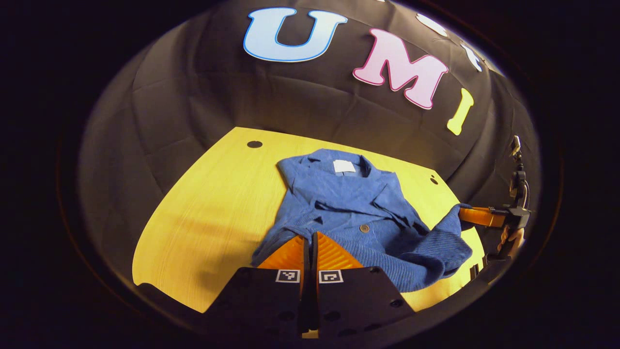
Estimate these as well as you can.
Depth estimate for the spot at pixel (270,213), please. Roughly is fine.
31 centimetres
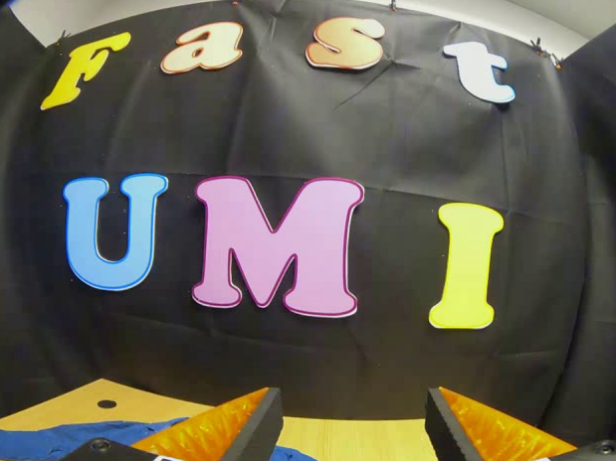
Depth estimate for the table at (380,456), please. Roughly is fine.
46 centimetres
